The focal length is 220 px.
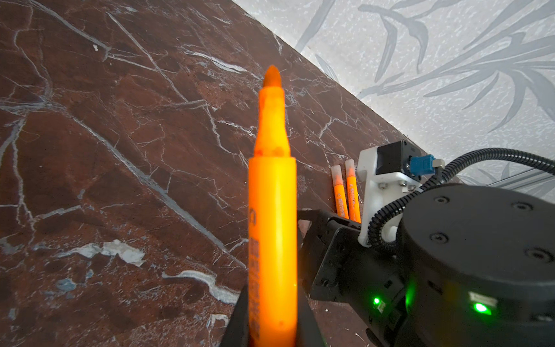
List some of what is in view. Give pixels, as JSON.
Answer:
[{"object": "uncapped orange pen", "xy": [272, 199]}]

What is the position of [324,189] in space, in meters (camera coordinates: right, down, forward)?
(0.073, 0.024, 0.342)

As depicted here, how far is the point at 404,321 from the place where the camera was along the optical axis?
13.9cm

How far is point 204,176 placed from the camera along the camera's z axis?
0.797 ft

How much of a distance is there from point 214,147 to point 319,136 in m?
0.206

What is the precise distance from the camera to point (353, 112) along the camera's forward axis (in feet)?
1.676

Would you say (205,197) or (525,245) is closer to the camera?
(525,245)

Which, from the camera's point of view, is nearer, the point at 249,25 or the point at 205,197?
the point at 205,197

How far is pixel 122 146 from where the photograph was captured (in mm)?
211

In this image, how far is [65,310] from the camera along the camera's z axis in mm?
146

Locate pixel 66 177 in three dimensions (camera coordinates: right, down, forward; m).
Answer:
(-0.175, 0.003, 0.177)

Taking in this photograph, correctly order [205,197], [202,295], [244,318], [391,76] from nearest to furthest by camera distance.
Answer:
[244,318] < [202,295] < [205,197] < [391,76]

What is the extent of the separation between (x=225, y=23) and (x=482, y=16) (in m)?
0.509

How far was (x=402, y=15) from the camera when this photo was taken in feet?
1.498

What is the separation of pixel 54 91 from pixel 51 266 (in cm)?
15.0

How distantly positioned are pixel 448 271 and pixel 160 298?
19.5 centimetres

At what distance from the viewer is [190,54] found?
1.029 ft

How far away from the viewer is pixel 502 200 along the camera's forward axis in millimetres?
101
